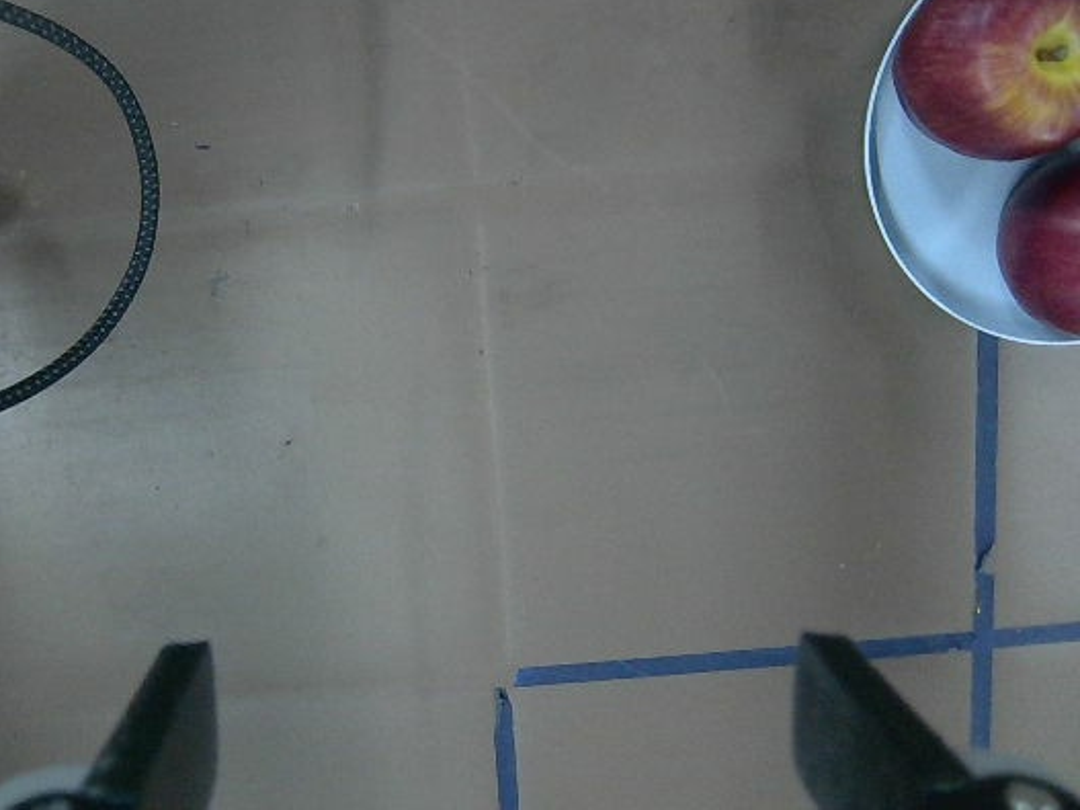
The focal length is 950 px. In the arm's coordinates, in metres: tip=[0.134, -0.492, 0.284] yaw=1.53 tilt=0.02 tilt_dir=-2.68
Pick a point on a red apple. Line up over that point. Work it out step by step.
Red apple: pixel (986, 62)
Going straight down, the gripper lands at: (460, 381)
Offset right in the picture ~ 0.198 m
Offset up in the picture ~ 0.128 m
Picture right, in the arm's axes = (cos(yaw), sin(yaw)) = (cos(1.53), sin(1.53)) = (0.041, 0.999)
Picture up, in the arm's axes = (-sin(yaw), cos(yaw)) = (-0.999, 0.041)
Move = offset right * picture right + offset up * picture up = 0.198 * (0.041, 0.999) + 0.128 * (-0.999, 0.041) = (-0.120, 0.203) m
New position = tip + move = (0.134, -0.492) + (-0.120, 0.203) = (0.014, -0.289) m
Distance to move = sqrt((-0.120)**2 + 0.203**2) = 0.236 m
Lined up before moving (within 0.02 m)? 0.236 >= 0.02, so no
